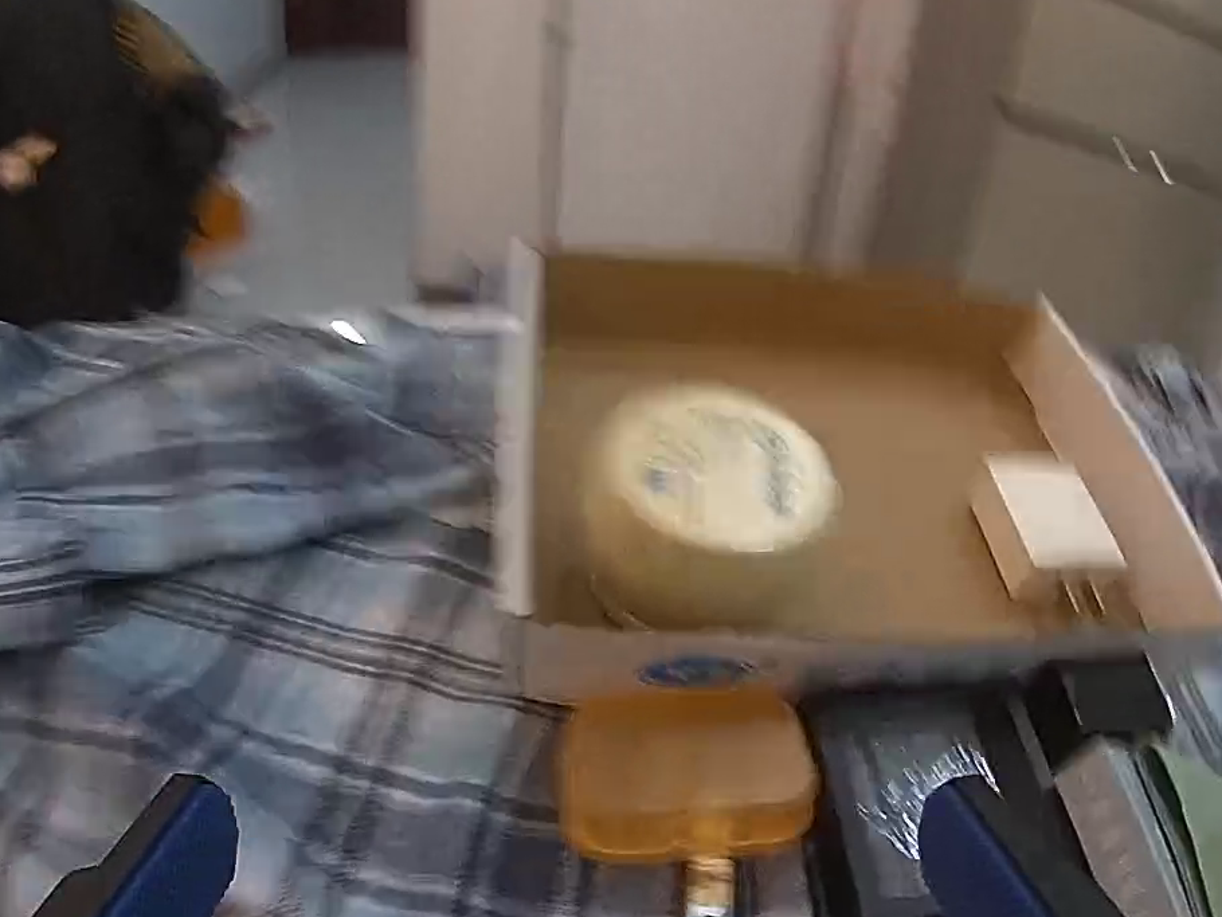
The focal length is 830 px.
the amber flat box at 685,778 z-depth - 189 millimetres
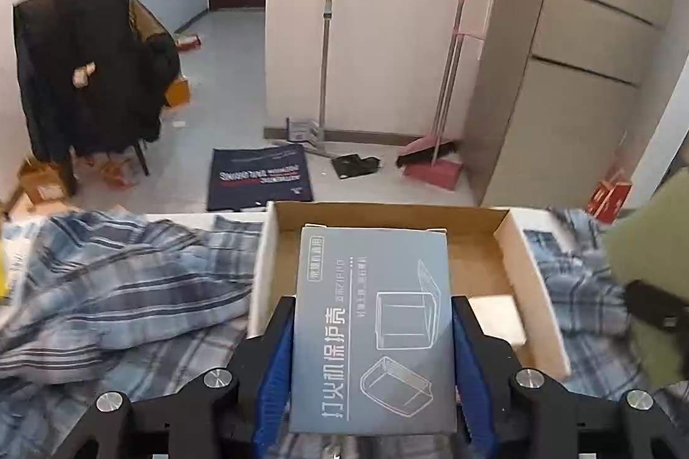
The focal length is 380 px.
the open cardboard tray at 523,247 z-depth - 342 millimetres
